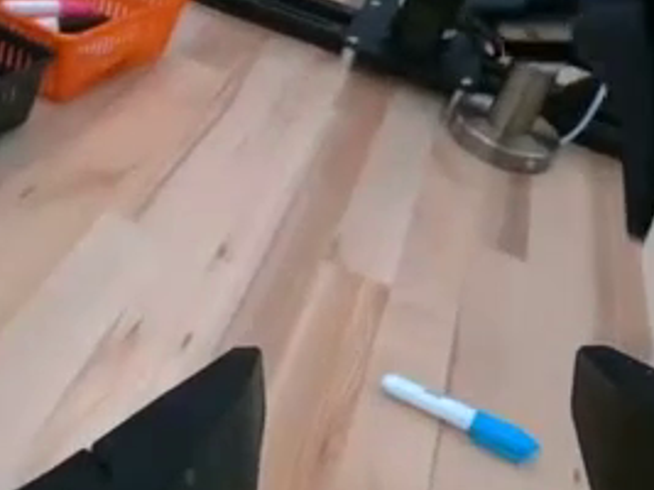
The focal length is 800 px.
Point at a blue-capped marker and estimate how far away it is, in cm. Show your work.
Pixel: (498, 437)
Opposite edges: (383, 379), (534, 454)
Span in pixels = sqrt((534 - 383)^2 + (454 - 379)^2) = 169 px
Actual span ≈ 8.7 cm
Distance = focal length * actual span / span in pixels = 800 * 8.7 / 169 = 41.2 cm
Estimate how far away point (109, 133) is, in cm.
53.4
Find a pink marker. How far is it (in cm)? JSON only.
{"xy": [67, 1], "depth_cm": 62.2}
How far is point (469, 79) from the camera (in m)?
0.709
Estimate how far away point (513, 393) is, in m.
0.452
